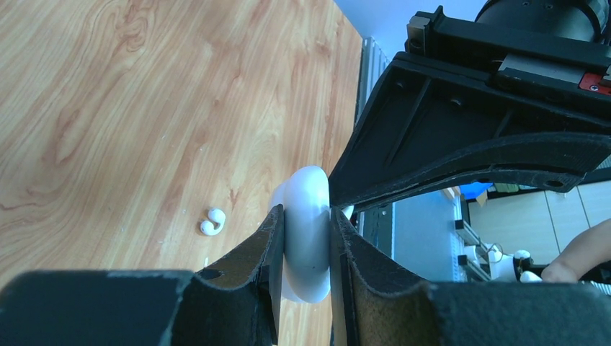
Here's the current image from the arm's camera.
the surface at [29, 82] depth estimate (mm): 231
front-most of the surface at [568, 76], the surface at [430, 44]: surface at [568, 76]
estimated 3D distance, the surface at [194, 267] to the surface at [29, 82] (mm): 197
distance camera to the surface at [566, 233] (mm): 3518
measured depth of the surface at [194, 267] (mm): 297
the surface at [253, 65]/the surface at [541, 157] closer to camera: surface at [541, 157]
spatial distance the surface at [430, 44] to the surface at [568, 76] (mm): 59
